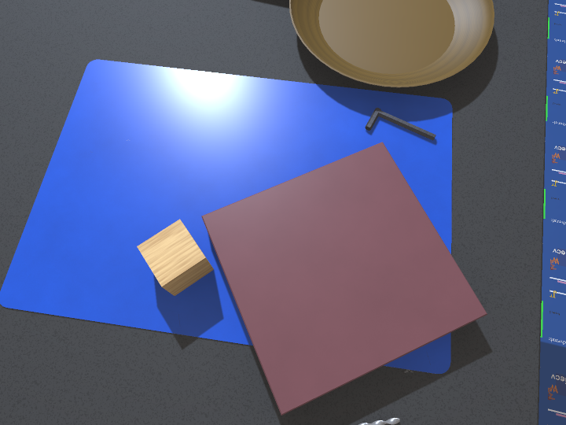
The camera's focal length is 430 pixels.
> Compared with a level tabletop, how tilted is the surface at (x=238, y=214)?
Approximately 0°.
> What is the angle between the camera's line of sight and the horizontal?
Approximately 69°.
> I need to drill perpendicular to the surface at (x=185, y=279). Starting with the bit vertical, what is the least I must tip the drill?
Approximately 90°.
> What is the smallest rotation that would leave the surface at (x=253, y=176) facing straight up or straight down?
Approximately 0°.
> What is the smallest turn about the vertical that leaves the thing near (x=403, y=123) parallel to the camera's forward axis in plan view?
Approximately 59°.
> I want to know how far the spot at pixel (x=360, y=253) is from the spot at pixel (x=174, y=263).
Approximately 5 inches.
